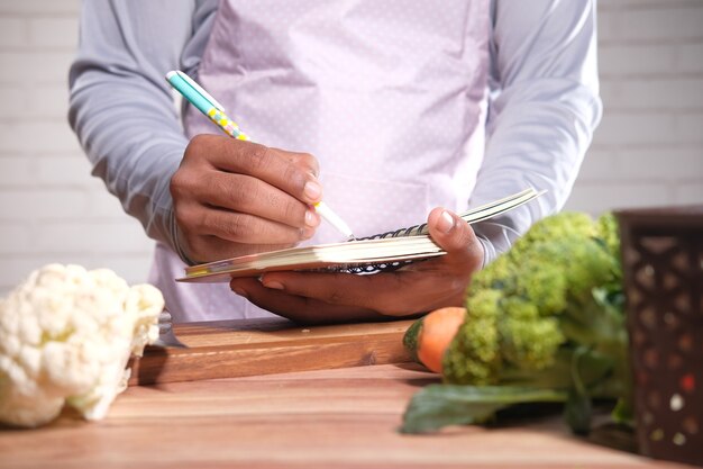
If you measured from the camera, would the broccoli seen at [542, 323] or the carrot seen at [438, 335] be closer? the broccoli
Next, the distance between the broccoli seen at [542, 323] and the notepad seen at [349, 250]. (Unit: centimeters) about 20.4 cm
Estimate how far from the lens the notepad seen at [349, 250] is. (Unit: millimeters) about 788 mm
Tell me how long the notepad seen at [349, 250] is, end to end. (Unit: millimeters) about 212 mm
